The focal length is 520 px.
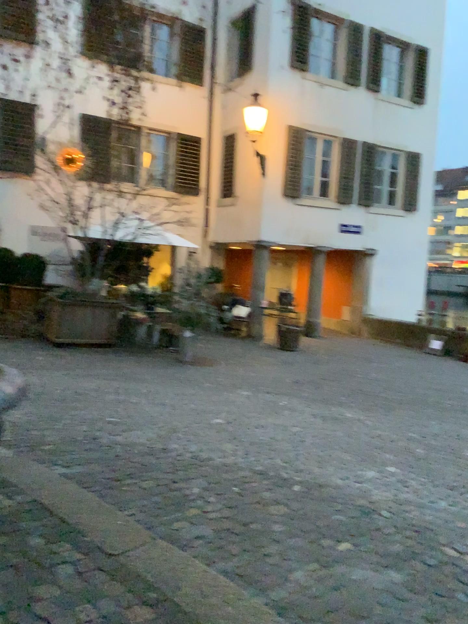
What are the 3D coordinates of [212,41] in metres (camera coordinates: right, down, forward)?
(-0.12, -1.49, 2.92)

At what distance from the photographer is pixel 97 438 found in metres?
4.19

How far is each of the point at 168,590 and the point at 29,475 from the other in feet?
4.60

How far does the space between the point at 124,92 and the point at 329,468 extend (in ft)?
10.2

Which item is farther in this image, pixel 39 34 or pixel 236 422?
pixel 236 422

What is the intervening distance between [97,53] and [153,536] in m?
3.11

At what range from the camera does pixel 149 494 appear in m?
3.33

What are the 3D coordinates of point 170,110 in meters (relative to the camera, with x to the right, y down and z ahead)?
(-0.39, -1.24, 3.27)

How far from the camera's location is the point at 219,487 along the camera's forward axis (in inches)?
138

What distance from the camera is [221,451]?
4.16 meters

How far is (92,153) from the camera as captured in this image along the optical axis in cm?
369

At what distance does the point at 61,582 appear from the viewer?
2.16 metres

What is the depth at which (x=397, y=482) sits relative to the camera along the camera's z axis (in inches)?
147

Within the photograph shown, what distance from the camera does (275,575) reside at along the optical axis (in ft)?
8.53

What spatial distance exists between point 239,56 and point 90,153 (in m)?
1.32

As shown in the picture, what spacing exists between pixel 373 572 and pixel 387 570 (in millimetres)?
83

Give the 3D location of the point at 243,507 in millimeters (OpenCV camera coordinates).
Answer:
(68, 1277, 3270)

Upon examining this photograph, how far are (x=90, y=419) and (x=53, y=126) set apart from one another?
2.50 meters

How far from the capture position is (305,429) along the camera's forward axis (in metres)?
4.88
